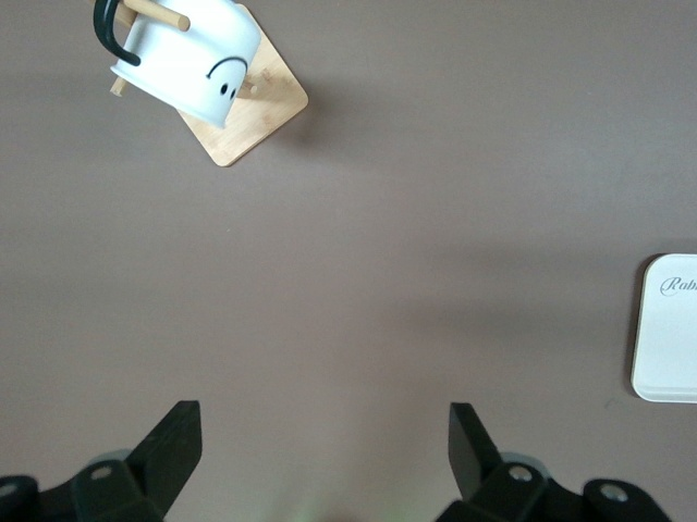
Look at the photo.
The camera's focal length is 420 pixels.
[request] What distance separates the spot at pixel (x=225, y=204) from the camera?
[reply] The spot at pixel (x=225, y=204) is at a depth of 614 mm.
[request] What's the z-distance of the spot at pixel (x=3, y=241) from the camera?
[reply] The depth of the spot at pixel (x=3, y=241) is 642 mm.
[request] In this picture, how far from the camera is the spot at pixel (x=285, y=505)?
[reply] From the lens, the spot at pixel (x=285, y=505) is about 690 mm away.
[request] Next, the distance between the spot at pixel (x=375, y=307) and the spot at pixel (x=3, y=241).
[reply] Straight-line distance, the spot at pixel (x=375, y=307) to the spot at pixel (x=3, y=241): 577 mm.
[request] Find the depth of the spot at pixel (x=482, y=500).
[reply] From where the picture was taken, the spot at pixel (x=482, y=500) is about 92 mm away.
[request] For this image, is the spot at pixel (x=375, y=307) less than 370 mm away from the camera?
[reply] no
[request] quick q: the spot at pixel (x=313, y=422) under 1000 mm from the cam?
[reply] yes
